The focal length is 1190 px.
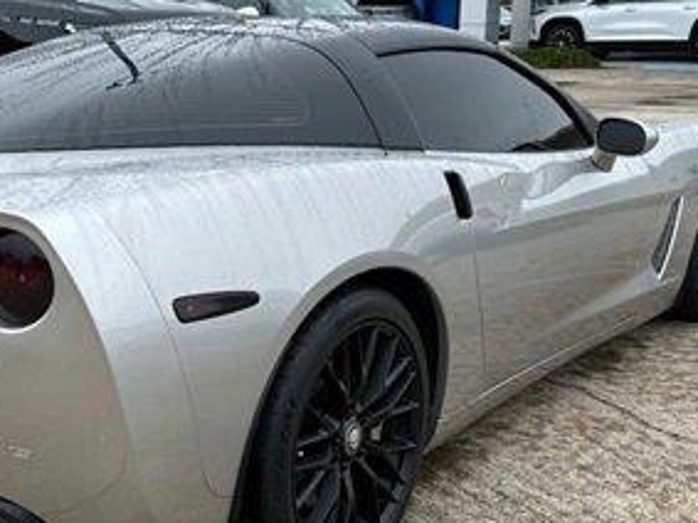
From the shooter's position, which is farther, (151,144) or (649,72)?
(649,72)

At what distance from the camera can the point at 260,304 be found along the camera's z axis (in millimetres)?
2410

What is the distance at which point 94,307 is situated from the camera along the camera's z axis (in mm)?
2108

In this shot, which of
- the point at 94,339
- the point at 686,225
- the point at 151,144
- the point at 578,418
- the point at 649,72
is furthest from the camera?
the point at 649,72

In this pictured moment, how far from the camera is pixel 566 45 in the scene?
998 inches

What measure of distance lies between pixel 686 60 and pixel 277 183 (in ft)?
77.4

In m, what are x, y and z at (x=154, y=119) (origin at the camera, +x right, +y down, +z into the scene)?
(-0.47, -0.34, 2.85)

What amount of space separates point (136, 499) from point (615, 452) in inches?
76.3

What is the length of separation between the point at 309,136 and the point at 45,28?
5956mm

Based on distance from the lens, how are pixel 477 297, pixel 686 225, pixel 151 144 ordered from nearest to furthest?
1. pixel 151 144
2. pixel 477 297
3. pixel 686 225

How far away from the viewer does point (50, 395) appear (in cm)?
217

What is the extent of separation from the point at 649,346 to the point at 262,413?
273 cm

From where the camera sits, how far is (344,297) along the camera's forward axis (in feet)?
8.86

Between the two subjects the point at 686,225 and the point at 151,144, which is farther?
the point at 686,225

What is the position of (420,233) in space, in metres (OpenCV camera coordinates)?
(0.17, -0.07, 2.98)

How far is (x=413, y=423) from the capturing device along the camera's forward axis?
3.04 metres

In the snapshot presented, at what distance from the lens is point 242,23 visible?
3556 mm

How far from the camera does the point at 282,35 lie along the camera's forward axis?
10.9 ft

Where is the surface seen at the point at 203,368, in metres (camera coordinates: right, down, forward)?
(-0.28, 0.21, 2.29)

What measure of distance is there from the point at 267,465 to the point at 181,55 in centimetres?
126

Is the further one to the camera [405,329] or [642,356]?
[642,356]

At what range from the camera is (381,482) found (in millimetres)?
2955

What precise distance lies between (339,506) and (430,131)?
110 cm
